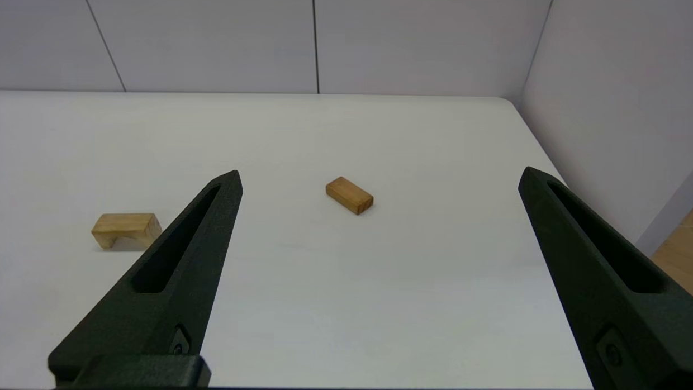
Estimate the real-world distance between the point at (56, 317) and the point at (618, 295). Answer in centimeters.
About 42.5 cm apart.

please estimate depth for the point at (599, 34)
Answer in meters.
Its depth is about 0.474 m.

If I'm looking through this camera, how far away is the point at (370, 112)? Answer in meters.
Estimated at 0.648 m.

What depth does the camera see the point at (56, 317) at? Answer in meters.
It's roughly 0.332 m from the lens.

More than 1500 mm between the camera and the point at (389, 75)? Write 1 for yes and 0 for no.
0

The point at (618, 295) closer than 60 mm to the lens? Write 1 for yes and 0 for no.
0

